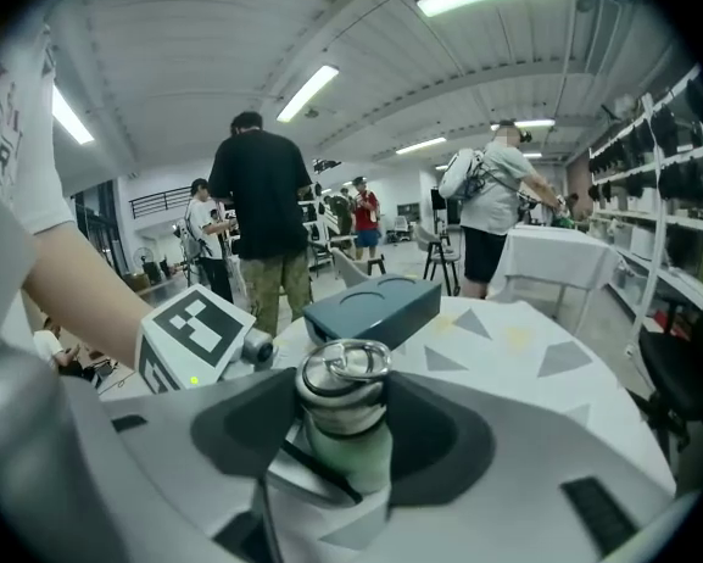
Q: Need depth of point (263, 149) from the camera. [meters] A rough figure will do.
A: 0.82 meters
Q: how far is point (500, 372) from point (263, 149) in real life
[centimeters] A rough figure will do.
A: 127 centimeters
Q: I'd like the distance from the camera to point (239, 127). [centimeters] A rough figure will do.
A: 78 centimeters
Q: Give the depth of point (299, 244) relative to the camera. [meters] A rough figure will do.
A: 1.07 meters
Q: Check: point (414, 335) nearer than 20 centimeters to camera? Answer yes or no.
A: no
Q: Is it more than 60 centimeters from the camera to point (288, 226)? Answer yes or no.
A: yes
